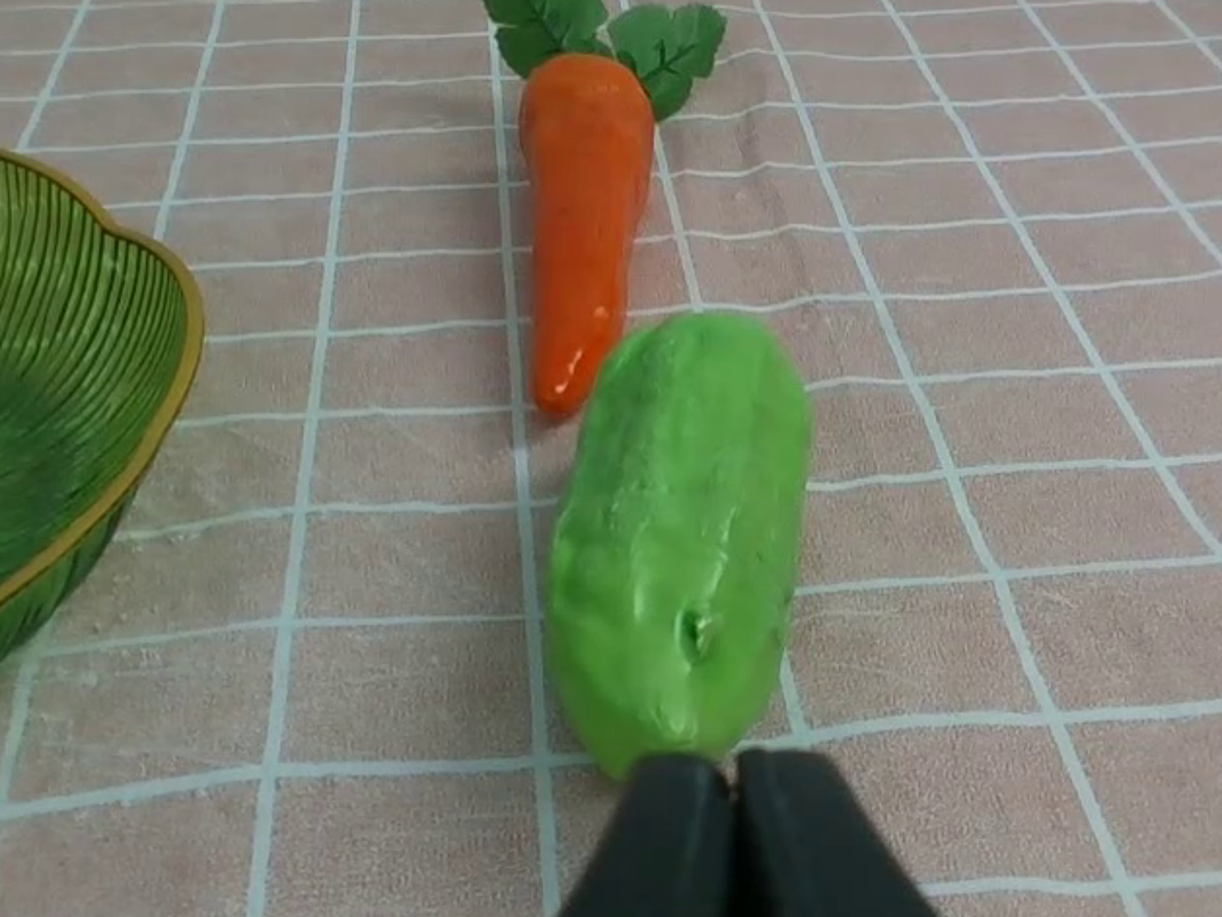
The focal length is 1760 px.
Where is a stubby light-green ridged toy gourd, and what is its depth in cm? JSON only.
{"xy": [676, 544], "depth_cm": 31.0}
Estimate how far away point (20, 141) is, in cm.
55.1
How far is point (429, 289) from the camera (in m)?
0.47
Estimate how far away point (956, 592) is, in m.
0.36
